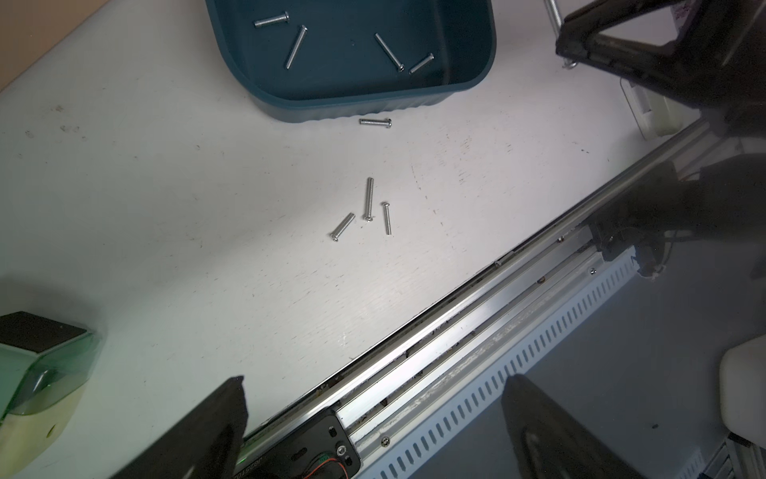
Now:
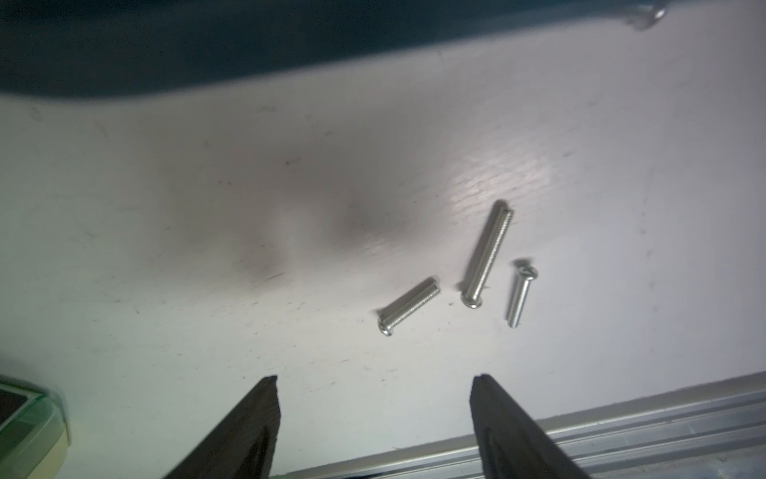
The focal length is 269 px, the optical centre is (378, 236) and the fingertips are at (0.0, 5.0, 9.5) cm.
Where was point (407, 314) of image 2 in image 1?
[343, 232]
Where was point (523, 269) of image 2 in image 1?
[385, 204]
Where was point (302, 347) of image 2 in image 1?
[291, 263]
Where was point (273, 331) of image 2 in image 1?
[277, 253]
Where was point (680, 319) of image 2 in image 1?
[453, 227]
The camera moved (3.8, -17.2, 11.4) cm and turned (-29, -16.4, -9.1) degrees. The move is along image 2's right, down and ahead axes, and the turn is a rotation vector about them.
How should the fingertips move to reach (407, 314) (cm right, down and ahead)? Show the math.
Same point in image 1: (343, 232)
Lens distortion: small
Corrected for the turn = (343, 232) rotated by (29, 16.4, 9.1) degrees = (436, 81)
Disparity in y = 81 - 314 = -233 px
Pixels from centre = 81 - 236 = -155 px
Depth = (focal length × move down - pixels from centre × move ahead) / disparity = (269 × (-17.2) - (-155) × 11.4) / (-233) = (-4626.8 - (-1767)) / (-233) = -2859.8 / (-233) = 12.3 cm
Right of the camera ≈ 1.3 cm
Down from the camera ≈ 3.3 cm
Offset = (right, down, depth) - fingertips = (1.3, 3.3, 12.3) - (0.0, 5.0, 9.5) = (1.3, -1.7, 2.8) cm
Between the fingers? no
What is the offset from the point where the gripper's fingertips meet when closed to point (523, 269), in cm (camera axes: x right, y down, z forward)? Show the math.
Same point in image 1: (385, 204)
Lens distortion: small
Corrected for the turn = (385, 204) rotated by (29, 16.4, 9.1) degrees = (497, 44)
Disparity in y = 44 - 269 = -225 px
Pixels from centre = 44 - 236 = -192 px
Depth = (focal length × move down - pixels from centre × move ahead) / disparity = (269 × (-17.2) - (-192) × 11.4) / (-225) = (-4626.8 - (-2188.8)) / (-225) = -2438 / (-225) = 10.8 cm
Right of the camera = (x - centre x) × depth / focal length = (523 - 378) × 10.8 / 269 = 5.8 cm
Down from the camera = (y - centre y) × depth / focal length = (269 - 236) × 10.8 / 269 = 1.3 cm
Offset = (right, down, depth) - fingertips = (5.8, 1.3, 10.8) - (0.0, 5.0, 9.5) = (5.8, -3.7, 1.3) cm
Between the fingers? no
